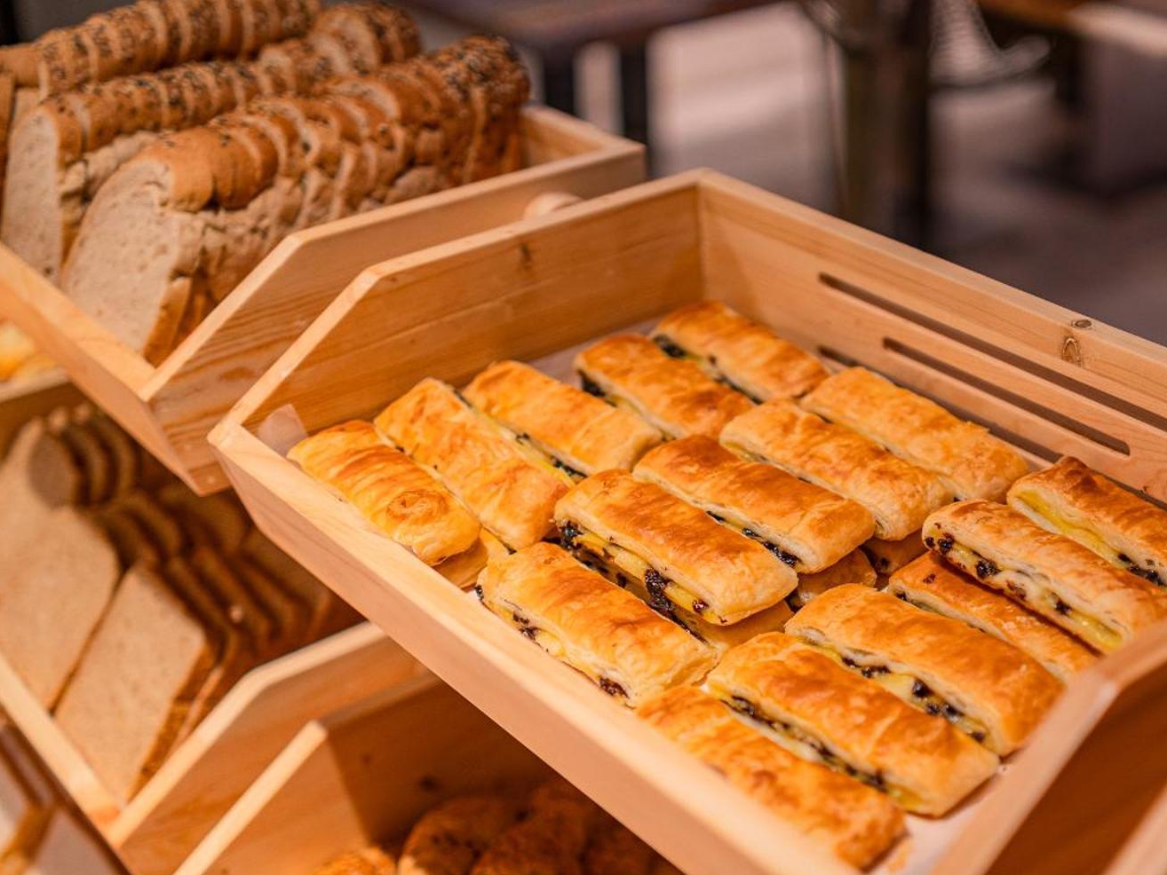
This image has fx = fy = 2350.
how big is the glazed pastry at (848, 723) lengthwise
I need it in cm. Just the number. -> 11.1
